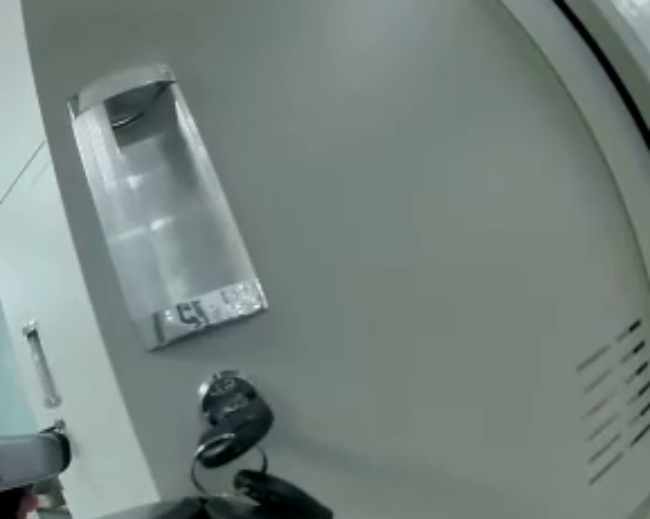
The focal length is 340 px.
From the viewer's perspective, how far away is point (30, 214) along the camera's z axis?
0.980ft

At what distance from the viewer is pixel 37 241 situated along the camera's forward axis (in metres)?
0.292

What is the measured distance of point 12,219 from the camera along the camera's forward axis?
31.0 cm

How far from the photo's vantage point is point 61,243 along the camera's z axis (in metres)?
0.279

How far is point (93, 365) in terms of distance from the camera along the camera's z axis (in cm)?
26.2

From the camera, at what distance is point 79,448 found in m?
0.266
